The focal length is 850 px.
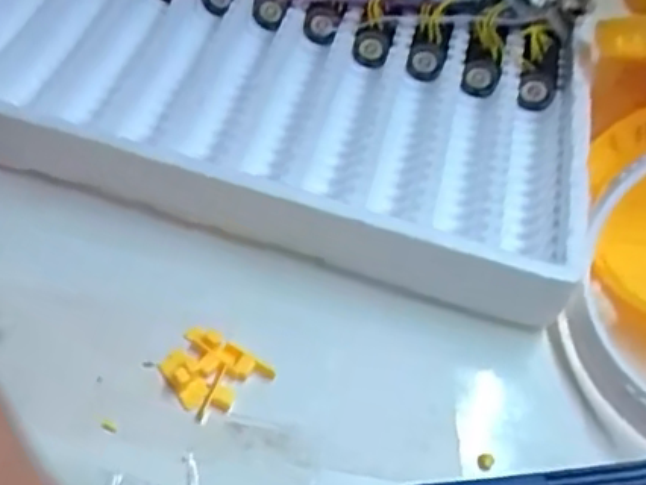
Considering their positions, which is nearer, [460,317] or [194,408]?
[194,408]

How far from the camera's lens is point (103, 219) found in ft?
1.35

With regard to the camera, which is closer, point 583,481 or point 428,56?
point 583,481

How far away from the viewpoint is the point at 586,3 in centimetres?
52.5

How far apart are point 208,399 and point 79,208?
12.4 centimetres

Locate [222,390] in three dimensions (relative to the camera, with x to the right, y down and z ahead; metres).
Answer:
(-0.043, 0.062, 0.357)

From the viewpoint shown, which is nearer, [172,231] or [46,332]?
[46,332]

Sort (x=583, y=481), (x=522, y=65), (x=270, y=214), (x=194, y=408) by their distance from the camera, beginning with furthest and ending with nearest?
(x=522, y=65) > (x=270, y=214) > (x=194, y=408) > (x=583, y=481)

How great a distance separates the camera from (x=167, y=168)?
1.246ft

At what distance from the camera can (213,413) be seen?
35.3 cm

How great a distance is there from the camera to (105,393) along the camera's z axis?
0.35m

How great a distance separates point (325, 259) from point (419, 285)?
45 mm

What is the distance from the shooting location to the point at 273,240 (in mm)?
406

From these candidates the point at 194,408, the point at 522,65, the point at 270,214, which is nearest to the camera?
the point at 194,408

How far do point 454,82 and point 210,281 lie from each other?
191 millimetres

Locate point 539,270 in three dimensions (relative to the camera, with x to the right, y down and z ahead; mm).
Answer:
(94, 12, 386)

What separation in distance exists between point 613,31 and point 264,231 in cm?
21.9

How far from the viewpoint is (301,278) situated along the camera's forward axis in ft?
1.33

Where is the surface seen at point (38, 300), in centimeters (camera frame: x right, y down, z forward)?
(-12.8, 2.6, 37.1)

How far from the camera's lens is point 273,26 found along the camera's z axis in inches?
20.40

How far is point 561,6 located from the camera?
1.678ft

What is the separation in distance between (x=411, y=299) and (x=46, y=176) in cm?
18.9

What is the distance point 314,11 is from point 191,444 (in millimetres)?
279
